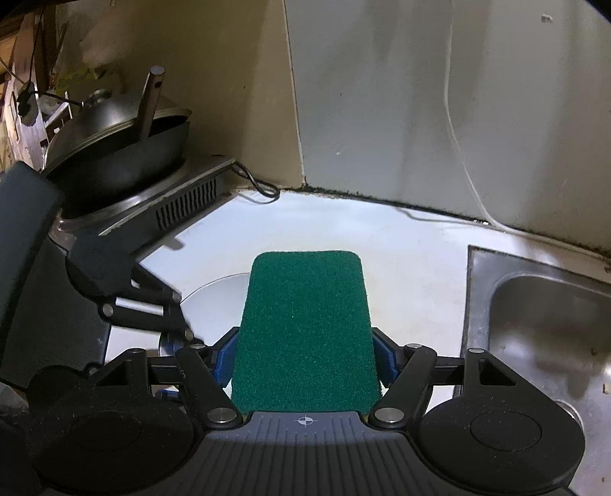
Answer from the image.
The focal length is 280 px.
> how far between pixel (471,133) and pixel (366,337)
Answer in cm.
36.1 cm
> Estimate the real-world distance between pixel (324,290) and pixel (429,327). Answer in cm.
16.0 cm
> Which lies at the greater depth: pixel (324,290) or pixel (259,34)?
pixel (259,34)
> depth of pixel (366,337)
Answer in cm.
12.6 cm
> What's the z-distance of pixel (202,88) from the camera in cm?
46.7 cm
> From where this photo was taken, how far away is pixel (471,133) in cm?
32.6 cm
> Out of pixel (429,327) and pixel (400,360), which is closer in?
pixel (400,360)
